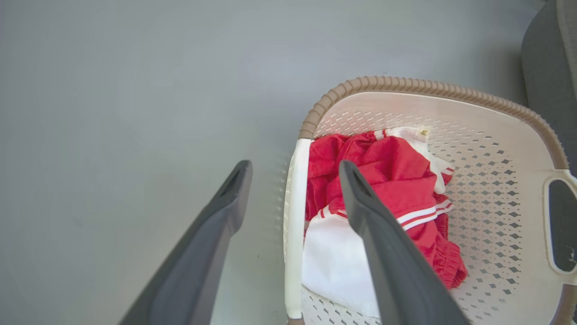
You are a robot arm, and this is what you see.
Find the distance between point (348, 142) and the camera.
Approximately 0.26 m

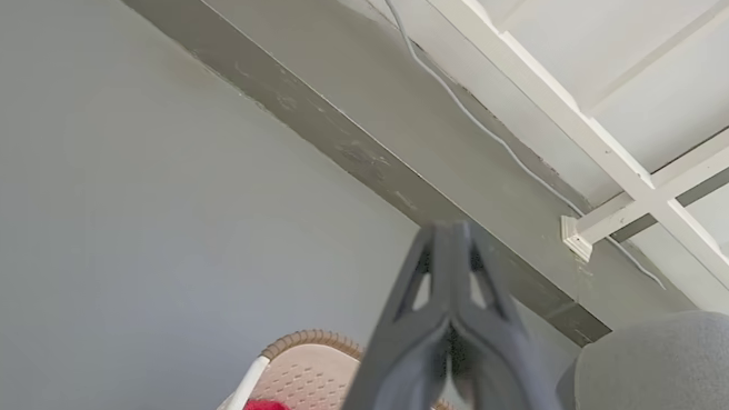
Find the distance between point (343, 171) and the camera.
Approximately 0.77 m

